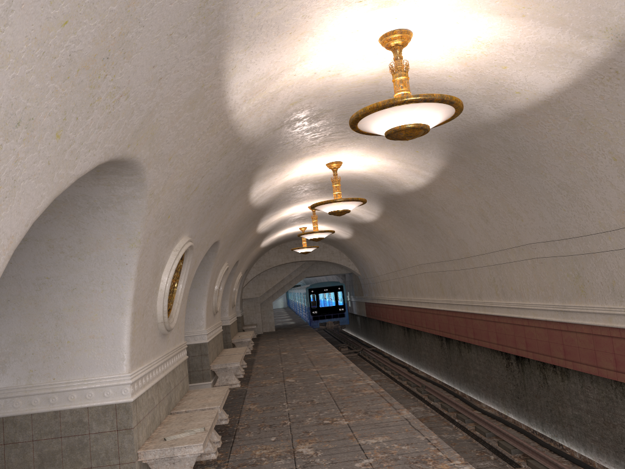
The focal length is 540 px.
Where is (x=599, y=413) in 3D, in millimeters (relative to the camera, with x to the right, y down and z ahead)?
(3933, 2453, 7412)

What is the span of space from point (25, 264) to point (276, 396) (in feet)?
19.2

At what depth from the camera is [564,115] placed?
5.65 meters

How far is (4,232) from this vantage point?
8.15 feet

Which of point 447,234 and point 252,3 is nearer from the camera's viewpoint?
point 252,3

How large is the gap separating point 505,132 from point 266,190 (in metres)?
4.54

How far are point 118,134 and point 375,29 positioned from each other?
8.19 feet

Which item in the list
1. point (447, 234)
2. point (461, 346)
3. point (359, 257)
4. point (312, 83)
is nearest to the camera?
point (312, 83)

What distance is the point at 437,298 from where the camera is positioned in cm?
1378

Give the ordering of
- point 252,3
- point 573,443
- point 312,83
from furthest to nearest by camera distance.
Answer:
point 573,443 → point 312,83 → point 252,3

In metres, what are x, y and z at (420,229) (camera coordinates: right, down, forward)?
(2.53, -0.11, 12.66)

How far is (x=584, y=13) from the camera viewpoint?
13.8 ft

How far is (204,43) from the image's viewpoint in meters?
3.45

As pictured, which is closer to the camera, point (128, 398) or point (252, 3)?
point (252, 3)

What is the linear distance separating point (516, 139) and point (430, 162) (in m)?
2.21

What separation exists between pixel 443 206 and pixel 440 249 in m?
2.18

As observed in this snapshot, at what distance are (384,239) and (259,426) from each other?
370 inches

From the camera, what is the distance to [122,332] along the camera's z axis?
5059 mm

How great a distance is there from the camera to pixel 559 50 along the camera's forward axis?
476cm

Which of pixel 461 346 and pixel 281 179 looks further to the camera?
pixel 461 346

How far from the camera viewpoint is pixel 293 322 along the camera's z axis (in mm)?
31040

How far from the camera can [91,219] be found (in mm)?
4576

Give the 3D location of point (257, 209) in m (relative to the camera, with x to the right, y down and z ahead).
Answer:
(-1.14, -0.51, 11.13)
